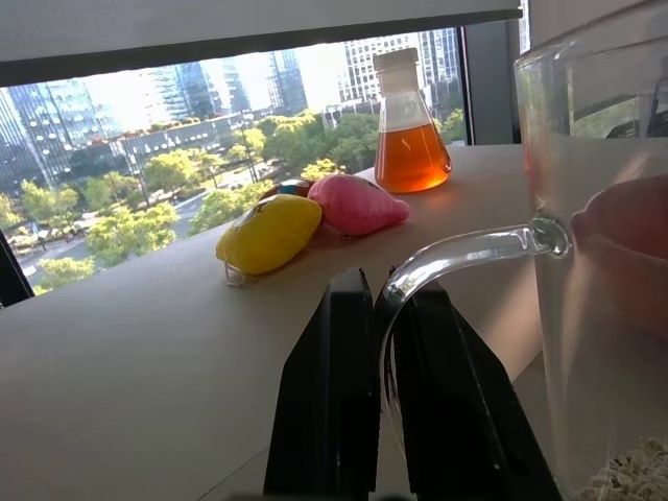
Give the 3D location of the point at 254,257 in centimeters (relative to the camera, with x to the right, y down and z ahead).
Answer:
(-7.6, 0.8, 35.9)

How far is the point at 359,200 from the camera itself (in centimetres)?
39.6

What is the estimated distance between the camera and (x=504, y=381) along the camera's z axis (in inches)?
2.61

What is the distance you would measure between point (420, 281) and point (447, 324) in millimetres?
11

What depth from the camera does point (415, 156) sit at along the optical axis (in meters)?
0.497

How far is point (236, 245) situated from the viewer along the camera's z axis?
0.361 m

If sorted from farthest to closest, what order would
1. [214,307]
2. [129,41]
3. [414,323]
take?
[129,41] > [214,307] > [414,323]

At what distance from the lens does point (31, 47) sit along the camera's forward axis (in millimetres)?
518

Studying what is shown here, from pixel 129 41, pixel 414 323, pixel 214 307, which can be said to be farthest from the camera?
pixel 129 41

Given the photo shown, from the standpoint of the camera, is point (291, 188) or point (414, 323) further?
point (291, 188)

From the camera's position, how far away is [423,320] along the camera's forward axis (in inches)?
2.89

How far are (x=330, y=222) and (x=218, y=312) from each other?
0.139 m

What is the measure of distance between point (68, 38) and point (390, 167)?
453 mm

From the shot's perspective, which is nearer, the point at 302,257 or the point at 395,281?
the point at 395,281

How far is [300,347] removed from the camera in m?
0.072

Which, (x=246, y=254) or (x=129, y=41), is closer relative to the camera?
(x=246, y=254)

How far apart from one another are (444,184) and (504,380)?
1.562 feet

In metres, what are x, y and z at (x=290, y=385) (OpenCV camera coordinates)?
(-0.008, 0.022, 0.066)

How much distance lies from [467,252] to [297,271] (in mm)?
288

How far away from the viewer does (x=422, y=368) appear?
0.067 metres

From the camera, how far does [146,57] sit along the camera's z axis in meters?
0.586

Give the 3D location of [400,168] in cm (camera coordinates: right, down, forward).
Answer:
(7.0, -9.6, 50.5)

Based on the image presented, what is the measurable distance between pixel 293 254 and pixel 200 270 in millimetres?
103
